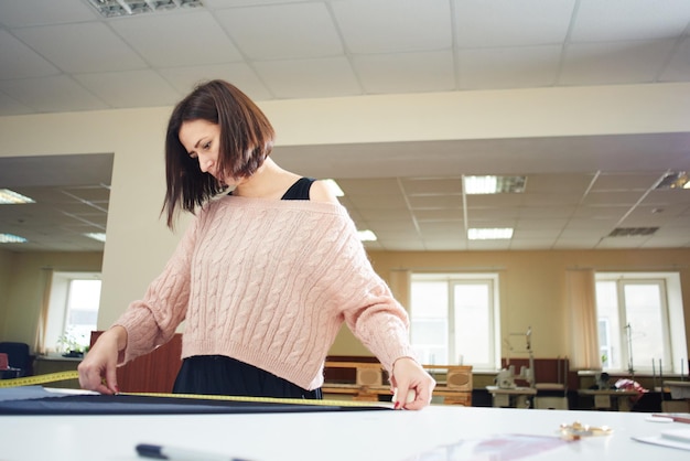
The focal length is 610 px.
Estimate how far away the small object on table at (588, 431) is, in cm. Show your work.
Edge pixels: (560, 434), (607, 426)
Real size ≈ 5.7 cm
Size in the image = √((607 - 560)² + (434 - 426)²) = 48 px
Distance from the camera = focal length × real size / size in the image = 610 × 5.7 / 48 = 72.4 cm
